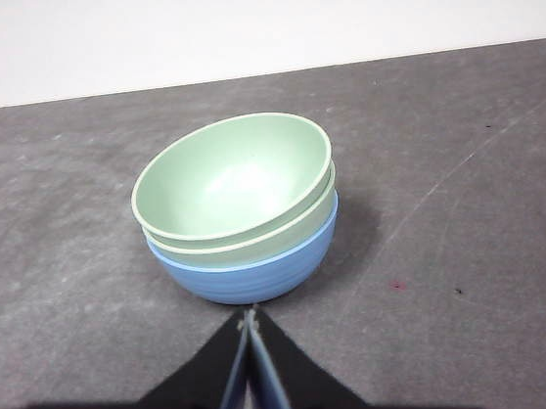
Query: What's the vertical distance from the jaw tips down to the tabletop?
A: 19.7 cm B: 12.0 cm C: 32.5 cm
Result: B
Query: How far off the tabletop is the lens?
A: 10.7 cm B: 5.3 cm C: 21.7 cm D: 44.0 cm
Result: C
